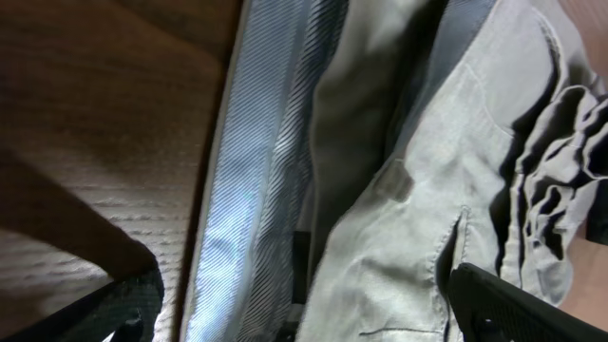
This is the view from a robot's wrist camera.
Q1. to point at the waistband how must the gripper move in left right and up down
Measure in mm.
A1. Left by 18 mm, then up by 20 mm

